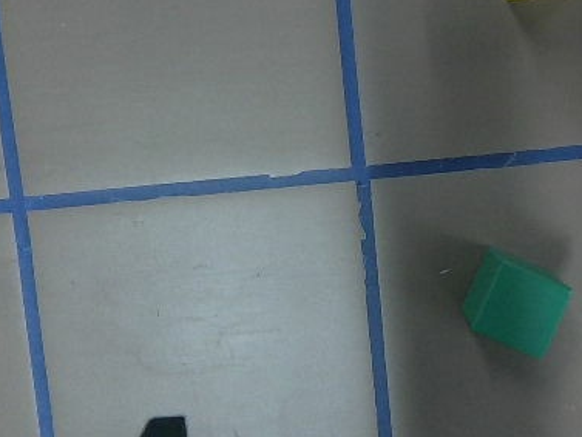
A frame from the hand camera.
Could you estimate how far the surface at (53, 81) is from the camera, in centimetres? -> Looks like 49.9 centimetres.
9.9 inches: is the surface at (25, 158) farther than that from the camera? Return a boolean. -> true
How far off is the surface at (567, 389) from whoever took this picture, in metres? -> 0.501 metres or so.
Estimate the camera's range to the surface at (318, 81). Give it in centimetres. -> Looks like 48.3 centimetres.
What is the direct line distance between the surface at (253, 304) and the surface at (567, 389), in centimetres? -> About 22.9 centimetres.
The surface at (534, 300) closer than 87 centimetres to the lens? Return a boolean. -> true
